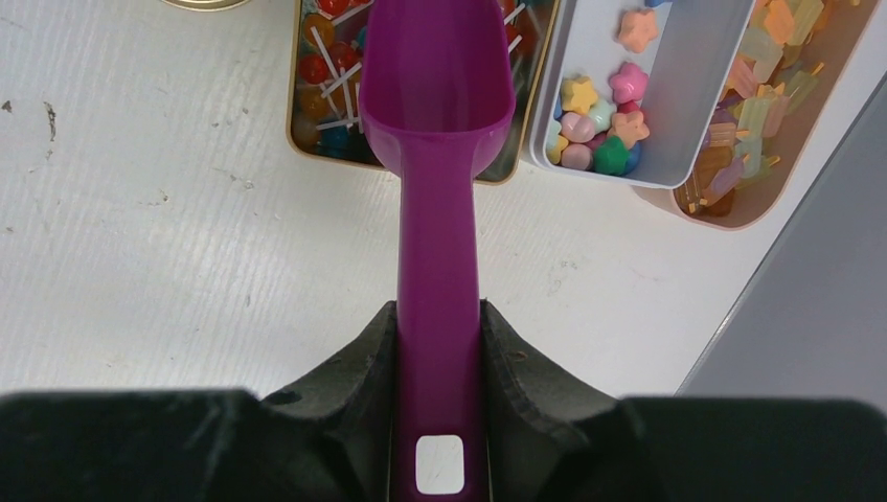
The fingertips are 0.136 m off the table.
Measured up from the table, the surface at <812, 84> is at 0.032 m.
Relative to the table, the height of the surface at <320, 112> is 0.029 m.
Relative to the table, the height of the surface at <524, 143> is 0.046 m.
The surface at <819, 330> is 0.025 m above the table.
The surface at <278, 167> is 0.000 m above the table.
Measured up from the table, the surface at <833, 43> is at 0.032 m.
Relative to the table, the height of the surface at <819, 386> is 0.049 m.
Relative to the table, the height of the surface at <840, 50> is 0.037 m.
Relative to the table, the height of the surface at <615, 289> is 0.000 m.
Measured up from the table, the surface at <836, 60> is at 0.038 m.
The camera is 0.264 m above the table.
